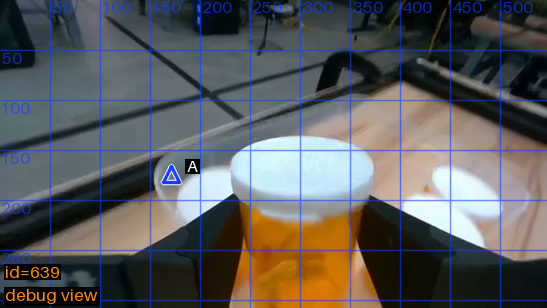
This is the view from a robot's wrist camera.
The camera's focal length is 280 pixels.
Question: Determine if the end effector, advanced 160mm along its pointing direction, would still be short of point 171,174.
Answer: No

